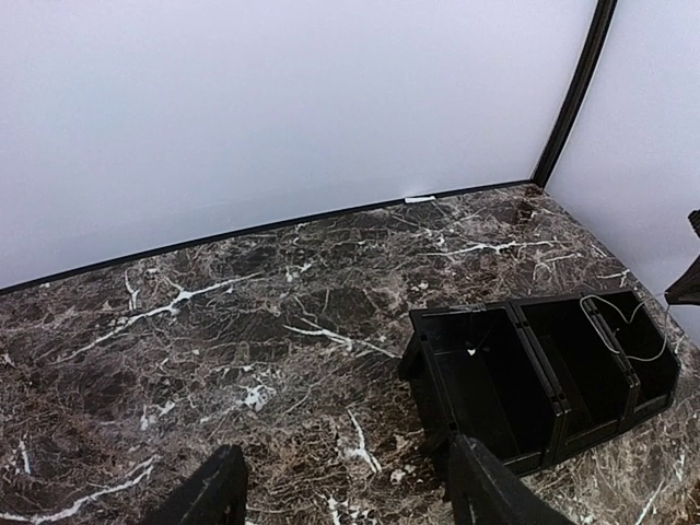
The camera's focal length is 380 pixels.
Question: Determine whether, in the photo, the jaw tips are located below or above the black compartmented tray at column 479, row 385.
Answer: The jaw tips appear below the black compartmented tray at column 479, row 385 in the photo.

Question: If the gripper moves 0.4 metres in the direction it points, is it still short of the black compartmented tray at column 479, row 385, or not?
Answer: No.

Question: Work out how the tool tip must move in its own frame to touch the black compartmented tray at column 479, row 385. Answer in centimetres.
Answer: Move the gripper 15.3 centimetres to the right, 19.6 centimetres down and 23.9 centimetres forward.

